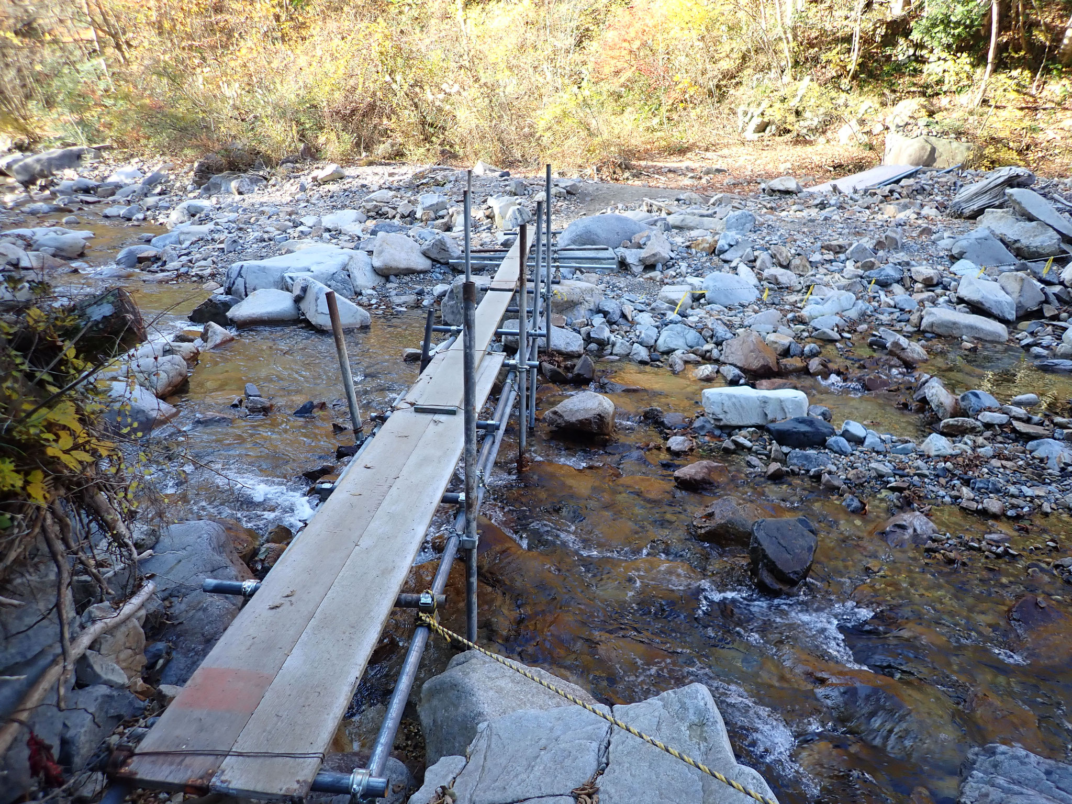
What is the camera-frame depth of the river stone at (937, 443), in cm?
588.3
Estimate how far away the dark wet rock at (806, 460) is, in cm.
579.3
